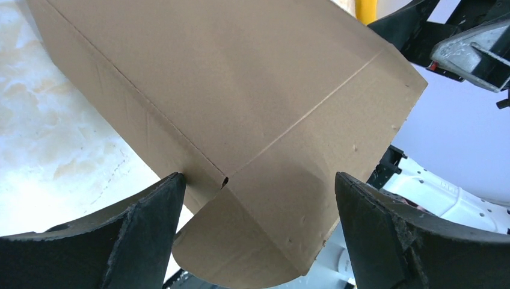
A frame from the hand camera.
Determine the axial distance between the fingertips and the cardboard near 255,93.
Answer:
4.5 centimetres.
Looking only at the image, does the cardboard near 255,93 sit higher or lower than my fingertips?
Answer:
Higher.
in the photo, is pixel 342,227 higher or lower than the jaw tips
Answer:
Lower.
